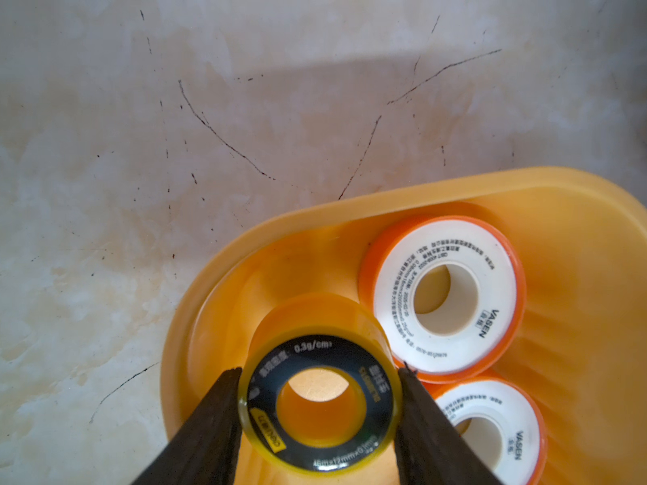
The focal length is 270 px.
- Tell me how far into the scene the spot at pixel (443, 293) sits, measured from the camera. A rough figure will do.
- Maybe 6 in.
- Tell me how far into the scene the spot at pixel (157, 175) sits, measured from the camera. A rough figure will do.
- Maybe 5 in.
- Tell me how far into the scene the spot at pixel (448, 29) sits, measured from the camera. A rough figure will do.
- Maybe 5 in.
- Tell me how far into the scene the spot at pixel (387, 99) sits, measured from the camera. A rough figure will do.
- Maybe 5 in.
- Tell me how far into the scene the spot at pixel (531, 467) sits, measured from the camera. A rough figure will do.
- Maybe 5 in.
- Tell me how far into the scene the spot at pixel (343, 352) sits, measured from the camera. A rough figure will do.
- Maybe 3 in.
